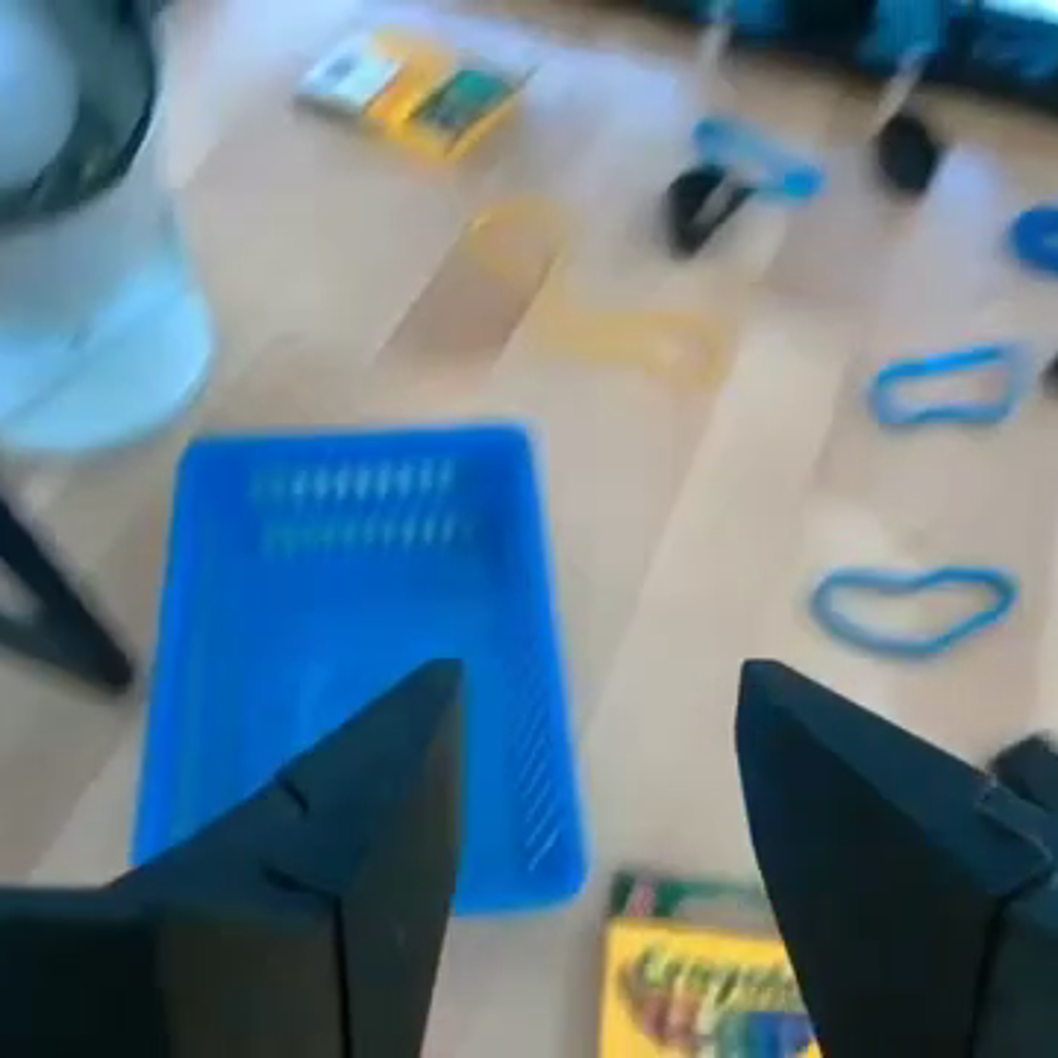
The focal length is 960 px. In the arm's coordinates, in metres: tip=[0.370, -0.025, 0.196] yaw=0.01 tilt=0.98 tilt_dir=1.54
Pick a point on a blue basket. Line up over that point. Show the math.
Blue basket: pixel (357, 539)
Where the gripper would land: (505, 1018)
Gap right in the picture ≈ -0.054 m
Gap up in the picture ≈ 0.154 m
Picture right, in the arm's axes = (cos(yaw), sin(yaw)) = (cos(0.01), sin(0.01)) = (1.000, 0.010)
Picture up, in the arm's axes = (-sin(yaw), cos(yaw)) = (-0.010, 1.000)
Move = gap right · picture right + gap up · picture up = -0.054 · (1.000, 0.010) + 0.154 · (-0.010, 1.000) = (-0.056, 0.153) m
Goal = tip + move = (0.370, -0.025) + (-0.056, 0.153) = (0.314, 0.128) m
Length of the move = √((-0.056)² + 0.153²) = 0.163 m
Already lined up (within 0.02 m)? 0.163 ≥ 0.02, so no
